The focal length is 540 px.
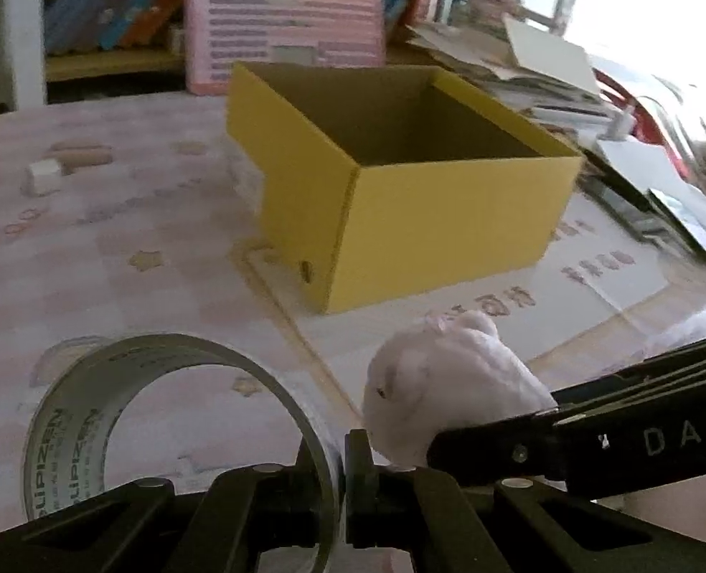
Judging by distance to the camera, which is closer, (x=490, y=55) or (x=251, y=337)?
(x=251, y=337)

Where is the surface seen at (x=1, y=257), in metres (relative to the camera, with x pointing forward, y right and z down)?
(0.359, -0.278, -0.027)

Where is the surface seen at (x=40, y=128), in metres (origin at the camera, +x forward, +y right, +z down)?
(0.533, -0.364, -0.190)

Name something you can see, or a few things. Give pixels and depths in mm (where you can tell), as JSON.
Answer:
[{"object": "plush toy", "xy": [446, 386], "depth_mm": 168}, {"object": "white block", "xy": [44, 176], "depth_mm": 423}, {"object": "open yellow cardboard box", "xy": [396, 193], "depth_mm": 336}, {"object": "clear tape roll", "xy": [173, 394]}, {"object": "wooden peg", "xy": [87, 157], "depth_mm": 482}]

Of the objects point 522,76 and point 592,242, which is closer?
point 592,242

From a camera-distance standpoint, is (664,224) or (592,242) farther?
(664,224)

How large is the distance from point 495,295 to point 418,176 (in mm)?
155

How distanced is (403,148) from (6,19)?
52.9 cm

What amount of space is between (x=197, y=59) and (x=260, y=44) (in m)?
0.094

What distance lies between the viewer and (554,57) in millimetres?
793

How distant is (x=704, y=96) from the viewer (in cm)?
170.2

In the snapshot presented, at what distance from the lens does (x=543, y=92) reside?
2.590 ft

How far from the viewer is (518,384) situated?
6.56 inches

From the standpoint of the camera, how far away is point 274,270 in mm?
411

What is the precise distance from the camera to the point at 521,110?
0.776 m

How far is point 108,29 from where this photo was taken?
64.2cm

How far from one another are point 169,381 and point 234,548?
25.7 centimetres

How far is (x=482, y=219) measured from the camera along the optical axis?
0.404m
